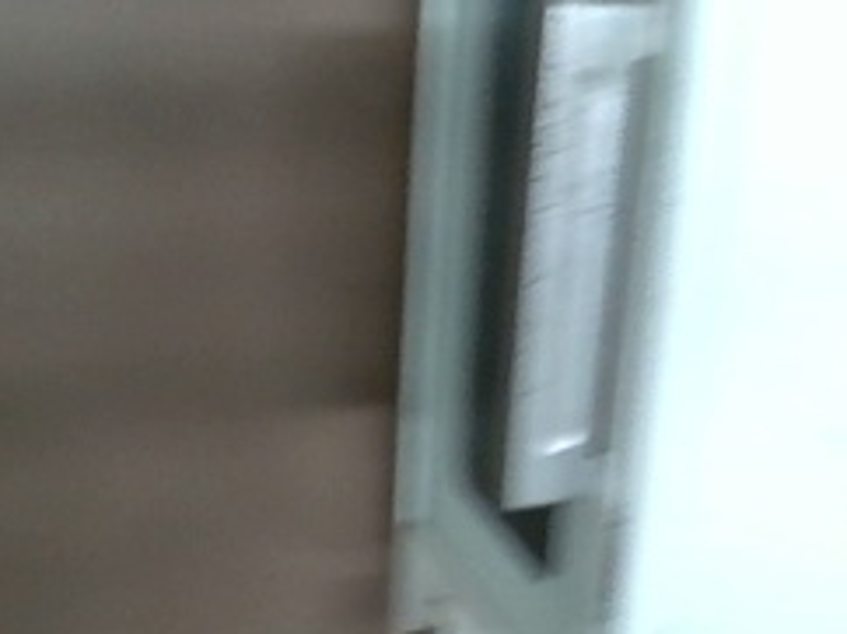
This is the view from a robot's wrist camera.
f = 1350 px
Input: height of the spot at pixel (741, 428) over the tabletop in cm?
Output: 20.5 centimeters
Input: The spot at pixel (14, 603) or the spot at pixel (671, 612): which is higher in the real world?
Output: the spot at pixel (671, 612)
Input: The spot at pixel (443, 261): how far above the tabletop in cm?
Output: 4.7 centimeters
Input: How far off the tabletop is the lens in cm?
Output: 48.5 centimeters
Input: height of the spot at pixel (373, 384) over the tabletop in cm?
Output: 0.0 centimeters
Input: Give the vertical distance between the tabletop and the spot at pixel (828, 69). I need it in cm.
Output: 20.7 centimeters
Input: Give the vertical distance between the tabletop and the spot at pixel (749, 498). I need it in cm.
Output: 20.4 centimeters
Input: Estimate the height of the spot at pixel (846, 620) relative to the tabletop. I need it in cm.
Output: 20.4 centimeters
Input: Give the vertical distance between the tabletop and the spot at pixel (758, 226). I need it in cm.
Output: 20.7 centimeters
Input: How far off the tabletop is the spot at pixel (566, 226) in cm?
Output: 18.7 centimeters
